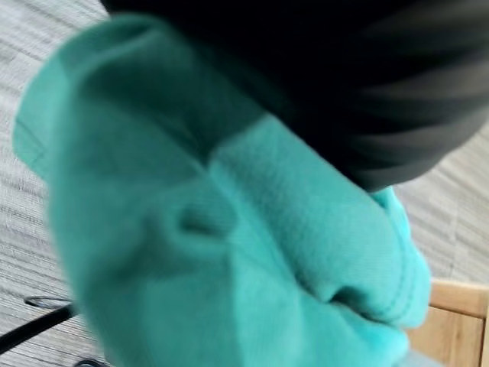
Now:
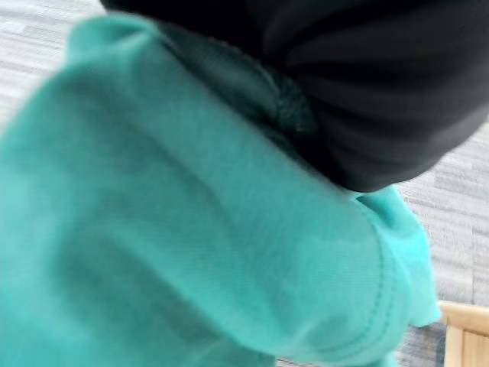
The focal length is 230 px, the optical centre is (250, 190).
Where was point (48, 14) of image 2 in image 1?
out of view
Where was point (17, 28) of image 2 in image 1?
out of view
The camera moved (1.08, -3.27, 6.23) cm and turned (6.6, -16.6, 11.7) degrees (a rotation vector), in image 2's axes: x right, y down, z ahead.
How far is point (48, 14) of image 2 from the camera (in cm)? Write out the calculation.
Match in image 1: out of view, so can't triangulate
Depth ≈ 92.7 cm
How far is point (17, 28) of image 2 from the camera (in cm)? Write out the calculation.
Match in image 1: out of view, so can't triangulate
Depth ≈ 90.3 cm
